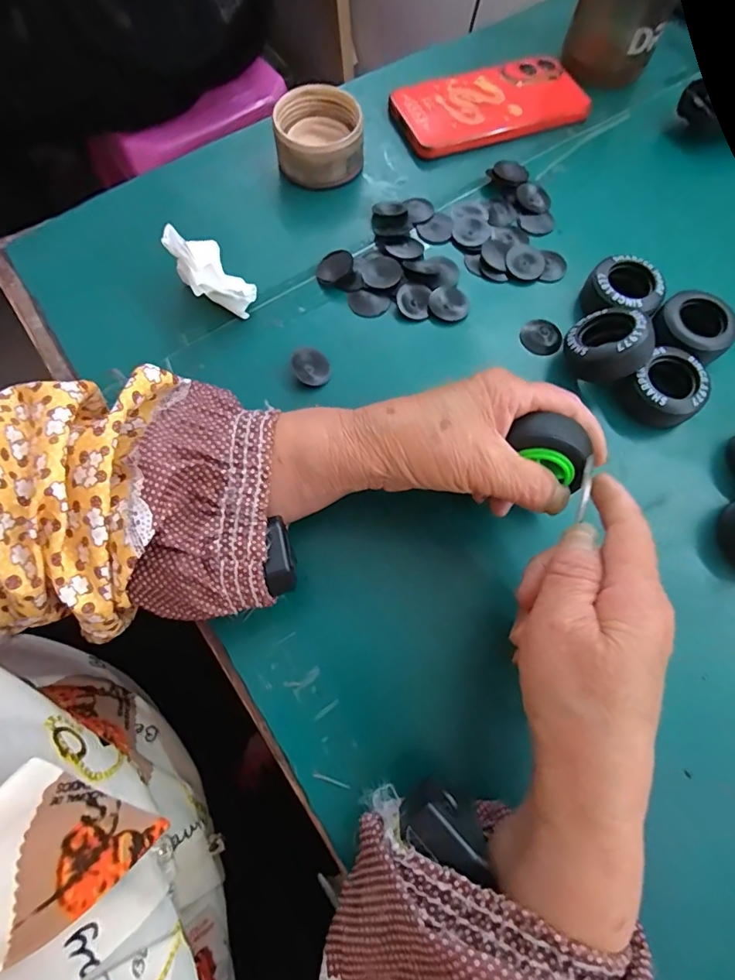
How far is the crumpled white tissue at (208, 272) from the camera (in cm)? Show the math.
Opposite edges: (165, 225), (248, 318)
Actual span parallel to the image plane ≈ 8.3 cm
Span in the image = √((248 - 165)² + (318 - 225)²) = 125 px
Focal length ≈ 470 px
Depth = focal length · actual span / span in the image = 470 · 8.3 / 125 = 31.2 cm
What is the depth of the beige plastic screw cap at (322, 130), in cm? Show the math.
Opposite edges: (317, 83), (317, 190)
Actual span parallel to the image plane ≈ 8.2 cm
Span in the image = 190 - 83 = 107 px
Depth = focal length · actual span / span in the image = 470 · 8.2 / 107 = 36.0 cm
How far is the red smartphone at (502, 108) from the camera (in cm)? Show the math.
Opposite edges: (398, 128), (578, 83)
Actual span parallel to the image plane ≈ 15.7 cm
Span in the image = √((578 - 398)² + (128 - 83)²) = 186 px
Depth = focal length · actual span / span in the image = 470 · 15.7 / 186 = 39.7 cm
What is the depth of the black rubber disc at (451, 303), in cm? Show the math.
Opposite edges: (428, 305), (469, 305)
Actual span parallel to the image plane ≈ 2.9 cm
Span in the image = 469 - 428 = 41 px
Depth = focal length · actual span / span in the image = 470 · 2.9 / 41 = 33.2 cm
